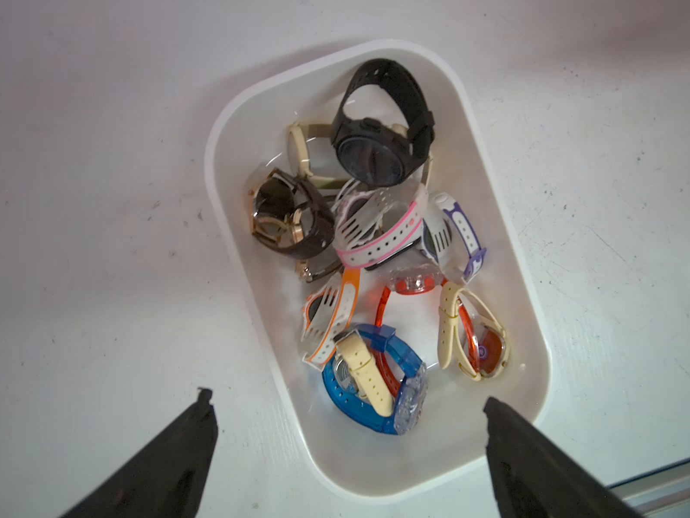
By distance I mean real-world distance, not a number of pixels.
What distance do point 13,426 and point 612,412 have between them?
48.4 centimetres

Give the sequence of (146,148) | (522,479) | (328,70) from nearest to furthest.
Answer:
1. (522,479)
2. (328,70)
3. (146,148)

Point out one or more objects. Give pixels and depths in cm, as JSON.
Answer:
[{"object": "pink-and-white strap", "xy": [381, 242], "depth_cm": 17.6}, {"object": "storage box", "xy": [361, 458], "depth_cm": 20.1}, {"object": "blue translucent watch", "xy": [354, 408], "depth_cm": 21.1}, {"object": "brown watch", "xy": [289, 219], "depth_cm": 20.2}]

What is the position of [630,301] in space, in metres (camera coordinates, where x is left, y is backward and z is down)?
(-0.241, -0.243, 0.033)

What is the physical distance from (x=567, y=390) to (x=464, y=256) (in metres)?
0.151

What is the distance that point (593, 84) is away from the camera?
24.0 centimetres

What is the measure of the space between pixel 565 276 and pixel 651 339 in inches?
3.54

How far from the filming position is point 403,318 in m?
0.237

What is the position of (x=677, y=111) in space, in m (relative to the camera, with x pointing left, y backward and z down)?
(-0.282, -0.243, -0.117)

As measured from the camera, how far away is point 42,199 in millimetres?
227

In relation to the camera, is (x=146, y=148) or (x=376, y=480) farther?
(x=146, y=148)

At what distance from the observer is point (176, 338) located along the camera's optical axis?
0.760ft

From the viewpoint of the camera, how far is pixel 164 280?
9.09 inches

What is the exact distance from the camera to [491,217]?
0.617 feet

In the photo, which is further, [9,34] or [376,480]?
[9,34]

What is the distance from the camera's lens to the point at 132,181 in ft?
0.753

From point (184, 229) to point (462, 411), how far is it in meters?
0.252

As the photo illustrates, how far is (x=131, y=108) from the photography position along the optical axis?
0.751 feet
